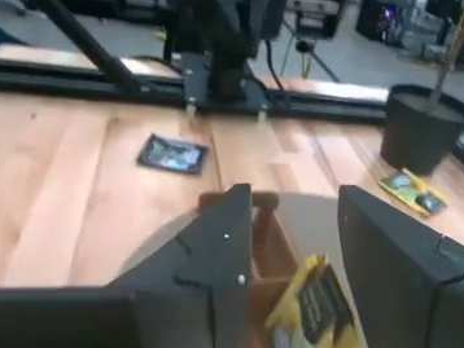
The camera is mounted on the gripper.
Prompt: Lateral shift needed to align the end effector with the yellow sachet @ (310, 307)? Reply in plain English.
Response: That's 2.1 centimetres to the right.

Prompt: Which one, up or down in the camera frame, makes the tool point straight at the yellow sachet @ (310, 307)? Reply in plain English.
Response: Go down.

